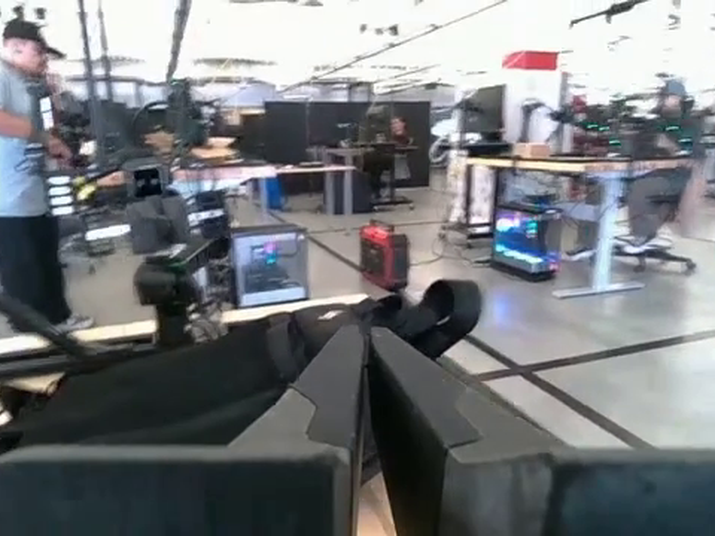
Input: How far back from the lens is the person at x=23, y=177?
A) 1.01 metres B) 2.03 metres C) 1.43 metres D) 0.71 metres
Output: B)
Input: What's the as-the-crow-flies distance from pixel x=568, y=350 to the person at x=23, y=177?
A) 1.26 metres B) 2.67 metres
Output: B)
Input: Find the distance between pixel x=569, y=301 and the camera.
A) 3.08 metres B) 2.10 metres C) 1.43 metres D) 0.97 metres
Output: A)
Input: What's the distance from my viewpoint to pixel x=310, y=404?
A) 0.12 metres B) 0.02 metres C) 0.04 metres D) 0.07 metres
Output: D)
